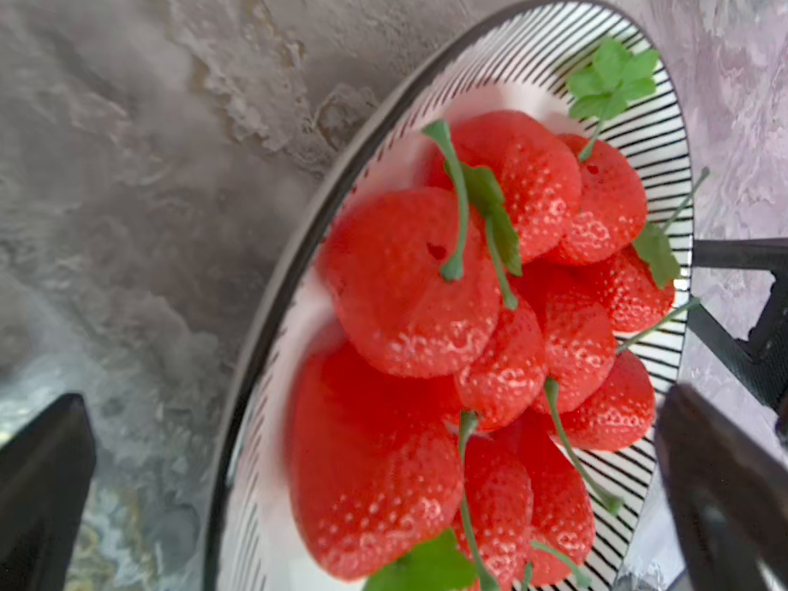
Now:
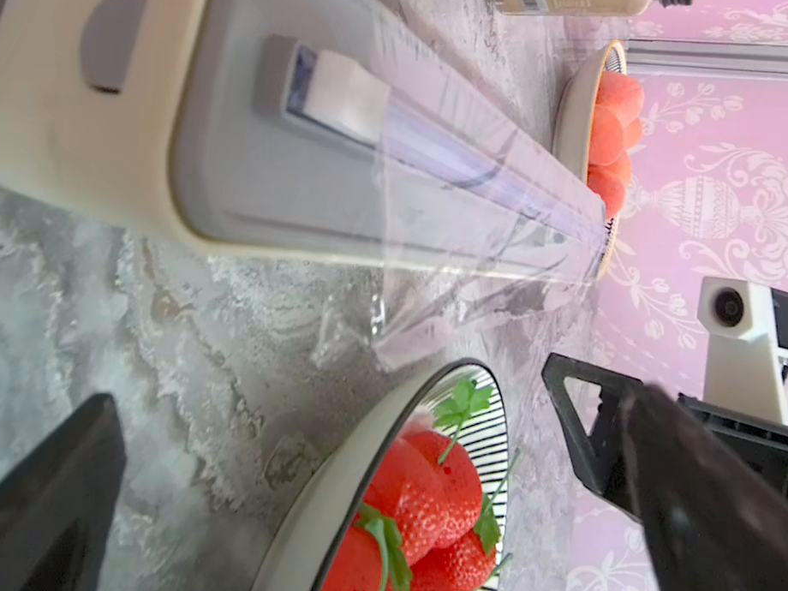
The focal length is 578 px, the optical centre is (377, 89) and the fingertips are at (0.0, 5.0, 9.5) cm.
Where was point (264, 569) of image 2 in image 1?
[297, 243]
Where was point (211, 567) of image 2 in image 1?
[244, 213]
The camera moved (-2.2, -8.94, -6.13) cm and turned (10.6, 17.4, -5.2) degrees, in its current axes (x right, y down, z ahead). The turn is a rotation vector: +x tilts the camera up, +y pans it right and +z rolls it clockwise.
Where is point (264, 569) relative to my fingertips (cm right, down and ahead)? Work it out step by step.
Same point in image 1: (297, 243)
Lens distortion: small, but non-square pixels can throw off triangulation
Depth by eye ≈ 18.1 cm
Right of the camera ≈ -3.6 cm
Down from the camera ≈ 14.1 cm
Offset = (right, down, depth) - fingertips = (-3.6, 14.1, 18.1) - (0.0, 5.0, 9.5) = (-3.6, 9.1, 8.6) cm
Between the fingers? no
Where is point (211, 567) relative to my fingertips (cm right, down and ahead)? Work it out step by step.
Same point in image 1: (244, 213)
Lens distortion: small, but non-square pixels can throw off triangulation
Depth by eye ≈ 17.3 cm
Right of the camera ≈ -5.0 cm
Down from the camera ≈ 13.4 cm
Offset = (right, down, depth) - fingertips = (-5.0, 13.4, 17.3) - (0.0, 5.0, 9.5) = (-5.0, 8.4, 7.8) cm
Between the fingers? no
